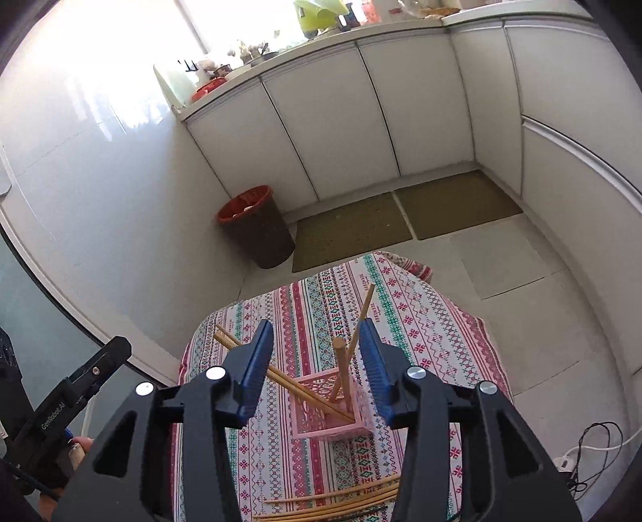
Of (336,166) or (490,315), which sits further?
(336,166)

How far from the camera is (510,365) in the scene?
43.6cm

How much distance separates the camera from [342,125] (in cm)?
90.6

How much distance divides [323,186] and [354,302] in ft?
2.619

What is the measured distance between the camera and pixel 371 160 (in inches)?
39.99

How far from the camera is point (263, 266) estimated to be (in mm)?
1107

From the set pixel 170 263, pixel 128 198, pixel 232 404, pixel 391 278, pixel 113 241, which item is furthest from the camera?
pixel 170 263

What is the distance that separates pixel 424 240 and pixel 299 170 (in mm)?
616

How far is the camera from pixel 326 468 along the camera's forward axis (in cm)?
26.0

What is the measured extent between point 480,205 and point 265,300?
913 millimetres

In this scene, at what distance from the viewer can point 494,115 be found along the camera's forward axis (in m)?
0.606

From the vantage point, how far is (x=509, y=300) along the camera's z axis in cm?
55.1

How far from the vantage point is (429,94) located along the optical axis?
76.2cm

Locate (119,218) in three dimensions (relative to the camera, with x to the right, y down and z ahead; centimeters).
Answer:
(-56.4, -13.6, 53.2)

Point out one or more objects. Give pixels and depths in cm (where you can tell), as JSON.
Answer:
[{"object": "striped tablecloth", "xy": [321, 305], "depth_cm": 47.0}, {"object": "pink lattice basket", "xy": [321, 426]}]

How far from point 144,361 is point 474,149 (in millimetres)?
1449

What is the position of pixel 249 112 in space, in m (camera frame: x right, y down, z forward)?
(-0.281, -0.637, 0.859)

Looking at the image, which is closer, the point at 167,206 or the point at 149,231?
the point at 149,231
